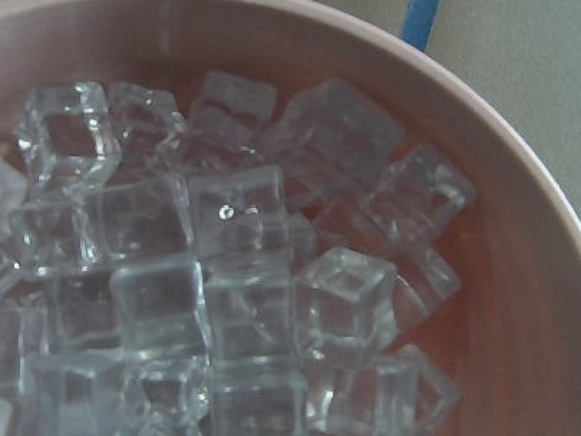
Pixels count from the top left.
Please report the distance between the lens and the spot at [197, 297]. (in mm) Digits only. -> 170
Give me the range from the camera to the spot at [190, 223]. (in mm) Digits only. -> 171
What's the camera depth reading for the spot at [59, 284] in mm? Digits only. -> 168
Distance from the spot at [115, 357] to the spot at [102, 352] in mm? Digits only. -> 4
